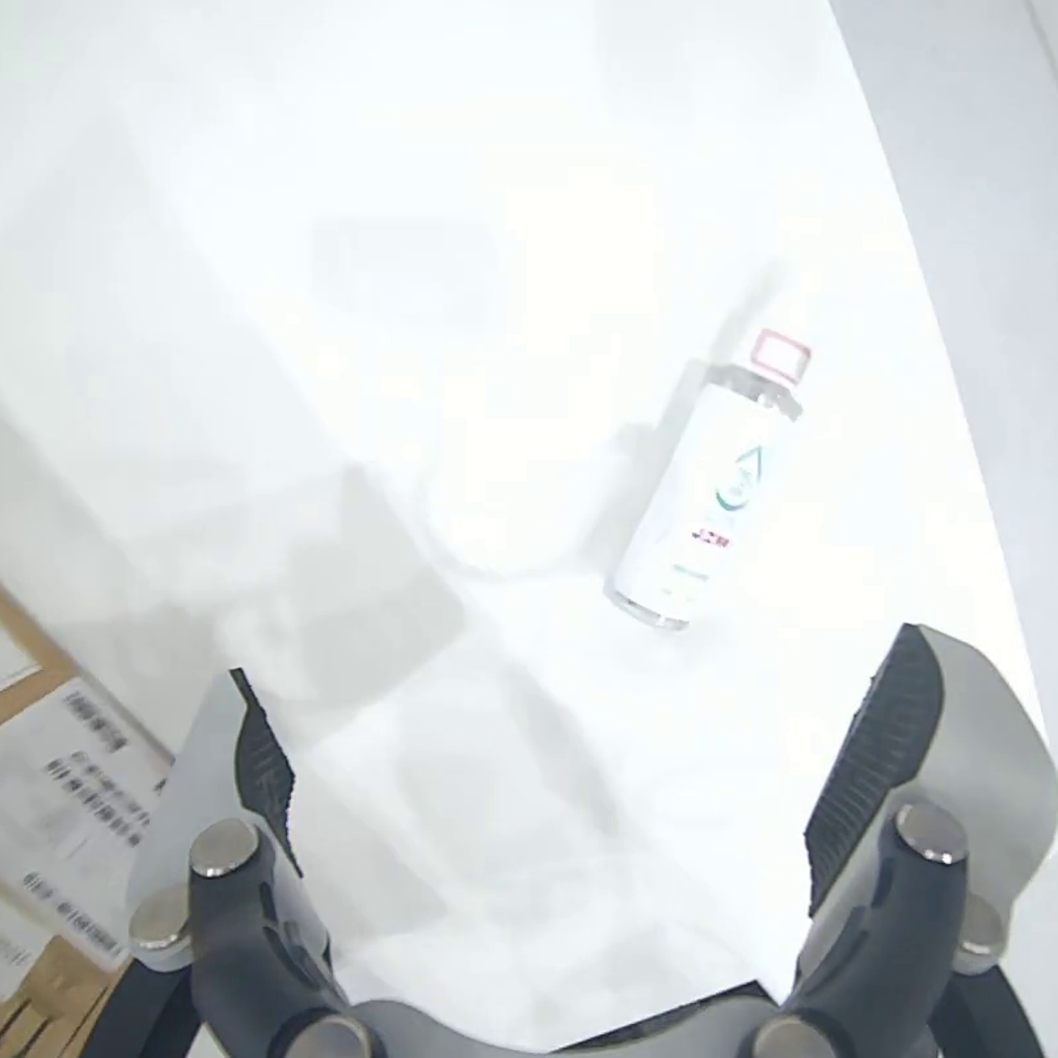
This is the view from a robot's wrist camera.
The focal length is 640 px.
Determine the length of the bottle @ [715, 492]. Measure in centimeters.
about 11.3cm

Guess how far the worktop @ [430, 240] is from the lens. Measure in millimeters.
about 231mm

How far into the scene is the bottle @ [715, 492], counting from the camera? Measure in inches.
about 9.1in

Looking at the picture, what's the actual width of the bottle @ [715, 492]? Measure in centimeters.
about 3.9cm

